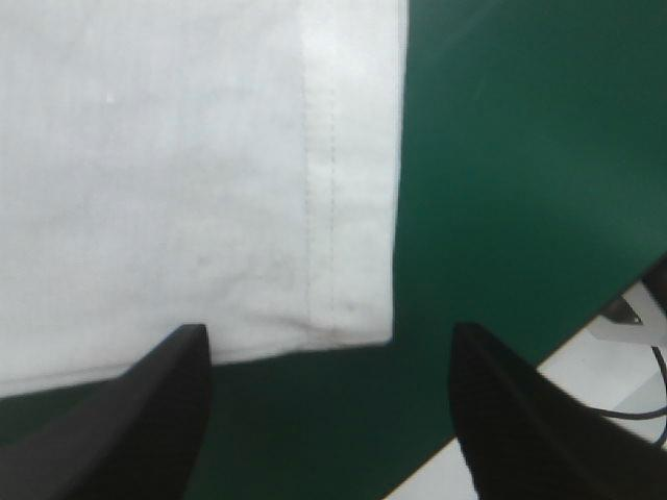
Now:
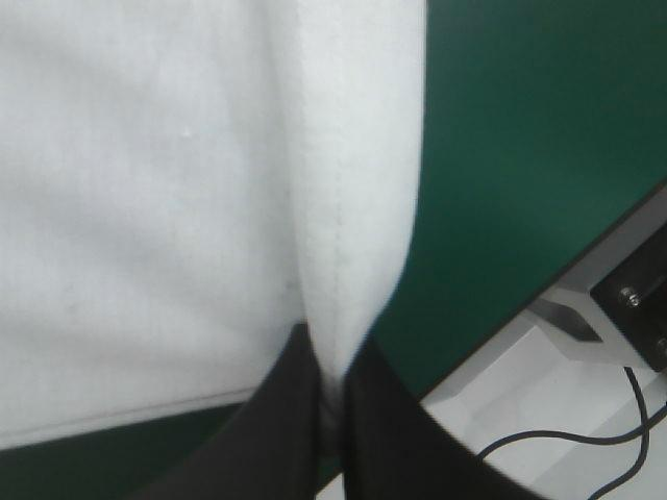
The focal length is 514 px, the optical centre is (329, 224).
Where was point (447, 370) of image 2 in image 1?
[545, 351]
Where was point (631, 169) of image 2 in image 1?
out of view
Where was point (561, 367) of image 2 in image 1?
[589, 348]
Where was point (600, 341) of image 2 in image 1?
[640, 324]
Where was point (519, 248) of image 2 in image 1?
[618, 244]
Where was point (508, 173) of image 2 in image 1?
[615, 177]
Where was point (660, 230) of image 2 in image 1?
out of view
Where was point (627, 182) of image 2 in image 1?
out of view
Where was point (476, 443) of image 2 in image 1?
hidden
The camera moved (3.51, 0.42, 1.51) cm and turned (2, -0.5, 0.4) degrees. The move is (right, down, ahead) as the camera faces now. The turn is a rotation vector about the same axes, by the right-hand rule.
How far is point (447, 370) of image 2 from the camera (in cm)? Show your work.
Match in image 1: (545, 351)
Lens distortion: small
With the camera's turn undone = (545, 351) rotated by (-2, 0.5, -0.4) degrees = (553, 369)
Shift in x = 553 - 447 = 106 px
Pixels from centre = 553 - 329 = 224 px
Depth = (focal length × move right - pixels from centre × move ahead) / shift = (514 × 3.51 - 224 × 1.51) / 106 = (1804.14 - 338.24) / 106 = 1465.9 / 106 = 13.8 cm
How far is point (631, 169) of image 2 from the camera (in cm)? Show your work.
Match in image 1: out of view, so can't triangulate
Depth by eye ≈ 13.1 cm
